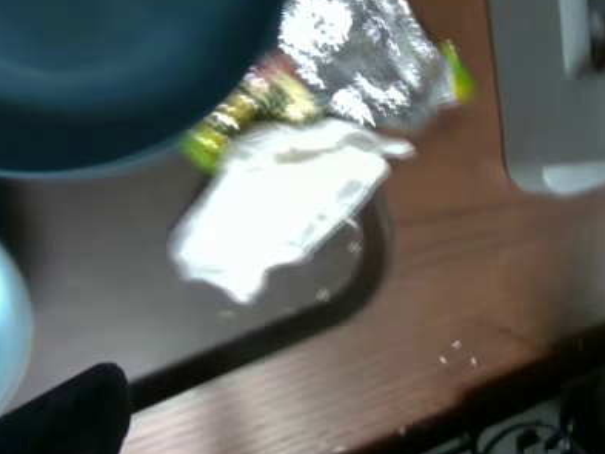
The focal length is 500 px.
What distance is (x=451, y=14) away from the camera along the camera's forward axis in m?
0.294

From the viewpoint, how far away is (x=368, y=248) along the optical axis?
0.999 ft

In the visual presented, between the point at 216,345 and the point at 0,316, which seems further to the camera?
the point at 216,345

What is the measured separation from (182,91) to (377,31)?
101 millimetres

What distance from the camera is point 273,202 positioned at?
0.880 feet

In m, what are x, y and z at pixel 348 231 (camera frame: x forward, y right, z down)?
(0.299, 0.028, 0.003)

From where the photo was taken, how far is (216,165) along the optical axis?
262 millimetres

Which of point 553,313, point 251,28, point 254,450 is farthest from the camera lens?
point 553,313

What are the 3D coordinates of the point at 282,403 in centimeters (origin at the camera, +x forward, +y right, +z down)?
(30.7, -1.1, 10.6)

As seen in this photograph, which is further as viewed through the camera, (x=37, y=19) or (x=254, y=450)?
(x=254, y=450)

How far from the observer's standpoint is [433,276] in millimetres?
322

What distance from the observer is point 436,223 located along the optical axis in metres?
0.316

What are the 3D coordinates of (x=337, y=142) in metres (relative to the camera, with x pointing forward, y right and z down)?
(0.269, 0.020, -0.046)

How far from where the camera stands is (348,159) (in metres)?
0.269

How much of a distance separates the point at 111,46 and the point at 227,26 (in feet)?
0.183

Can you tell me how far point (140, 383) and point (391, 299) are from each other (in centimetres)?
15.1

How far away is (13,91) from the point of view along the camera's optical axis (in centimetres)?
23.8

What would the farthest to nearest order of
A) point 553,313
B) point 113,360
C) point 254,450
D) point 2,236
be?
point 553,313 → point 254,450 → point 113,360 → point 2,236

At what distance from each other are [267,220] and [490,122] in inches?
6.40

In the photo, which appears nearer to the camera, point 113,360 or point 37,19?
point 37,19

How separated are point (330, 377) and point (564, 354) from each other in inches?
7.60

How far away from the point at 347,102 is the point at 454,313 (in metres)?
0.164

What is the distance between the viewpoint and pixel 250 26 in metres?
0.229
